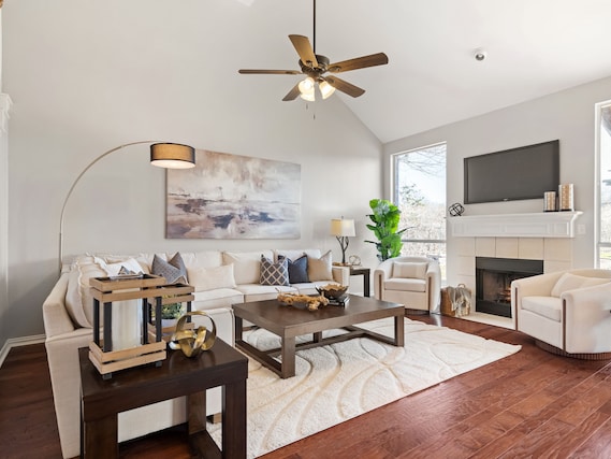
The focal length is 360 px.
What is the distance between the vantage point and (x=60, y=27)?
13.0 feet

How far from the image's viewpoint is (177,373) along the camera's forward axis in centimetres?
140

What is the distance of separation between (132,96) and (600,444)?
524cm

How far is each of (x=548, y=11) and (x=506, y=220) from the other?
2.41m

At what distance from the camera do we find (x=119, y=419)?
1839 millimetres

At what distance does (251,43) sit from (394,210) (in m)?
3.26

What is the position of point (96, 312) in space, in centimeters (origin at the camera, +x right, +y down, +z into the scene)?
(-85, 34, 150)

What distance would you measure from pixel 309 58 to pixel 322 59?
0.45 ft

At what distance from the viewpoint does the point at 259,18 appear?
4.56m

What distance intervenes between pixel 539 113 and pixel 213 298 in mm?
4613

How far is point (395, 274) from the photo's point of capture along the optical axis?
5.36 meters

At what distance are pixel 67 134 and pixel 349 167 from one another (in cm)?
407

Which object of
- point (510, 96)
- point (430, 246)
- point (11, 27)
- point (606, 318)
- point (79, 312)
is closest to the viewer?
point (79, 312)

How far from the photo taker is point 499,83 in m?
4.56

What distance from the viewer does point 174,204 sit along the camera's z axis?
4.67m

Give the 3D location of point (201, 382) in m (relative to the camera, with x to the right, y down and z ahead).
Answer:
(-0.41, 0.60, 1.44)

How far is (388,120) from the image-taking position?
6141mm

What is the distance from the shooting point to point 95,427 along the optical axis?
4.18 ft

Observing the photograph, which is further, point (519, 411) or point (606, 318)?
point (606, 318)

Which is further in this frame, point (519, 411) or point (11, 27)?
point (11, 27)

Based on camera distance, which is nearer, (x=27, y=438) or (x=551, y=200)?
(x=27, y=438)

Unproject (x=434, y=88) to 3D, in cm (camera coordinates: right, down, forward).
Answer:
(184, -201, 509)

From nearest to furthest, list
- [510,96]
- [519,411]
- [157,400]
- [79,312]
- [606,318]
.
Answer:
[157,400], [79,312], [519,411], [606,318], [510,96]
